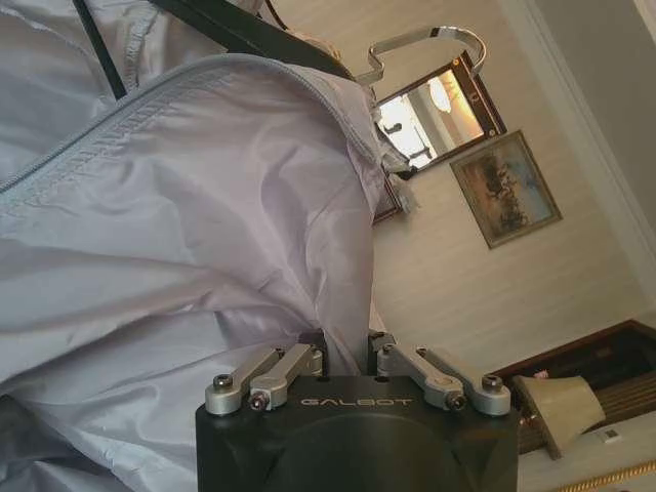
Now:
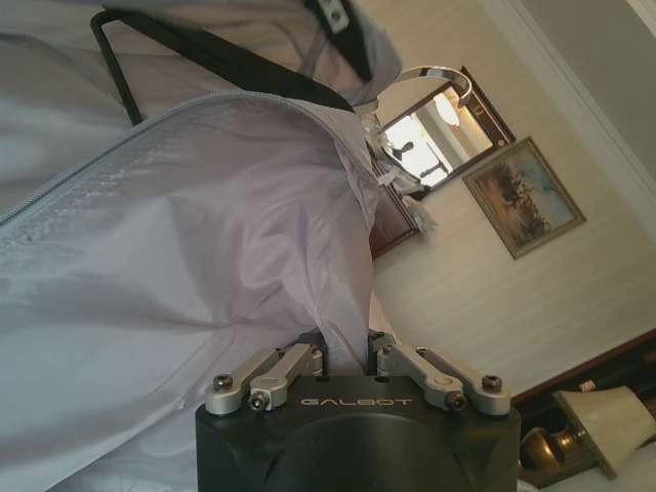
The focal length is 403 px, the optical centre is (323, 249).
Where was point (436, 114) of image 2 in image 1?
[428, 98]
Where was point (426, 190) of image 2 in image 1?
[413, 171]
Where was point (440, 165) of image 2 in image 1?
[425, 150]
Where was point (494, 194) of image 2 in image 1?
[479, 183]
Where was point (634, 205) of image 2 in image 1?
[608, 209]
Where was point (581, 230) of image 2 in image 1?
[556, 227]
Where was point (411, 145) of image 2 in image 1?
[399, 126]
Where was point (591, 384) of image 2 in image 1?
[545, 374]
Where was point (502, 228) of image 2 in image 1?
[482, 217]
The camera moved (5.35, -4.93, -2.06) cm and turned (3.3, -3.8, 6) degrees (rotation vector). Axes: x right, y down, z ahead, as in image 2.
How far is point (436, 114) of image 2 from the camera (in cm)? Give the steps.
Match in image 1: (428, 98)
Lens distortion: small
Without the rotation = (428, 98) rotated by (-3.3, 3.8, -6) degrees = (439, 110)
Shift in y = 110 − 114 = -4 px, too small to triangulate
Estimated depth ≈ 339.5 cm
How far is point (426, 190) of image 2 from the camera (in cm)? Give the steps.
Match in image 1: (413, 171)
Lens distortion: small
Without the rotation = (413, 171) rotated by (-3.3, 3.8, -6) degrees = (433, 183)
Shift in x = 433 − 426 = 7 px, too small to triangulate
Estimated depth ≈ 341.8 cm
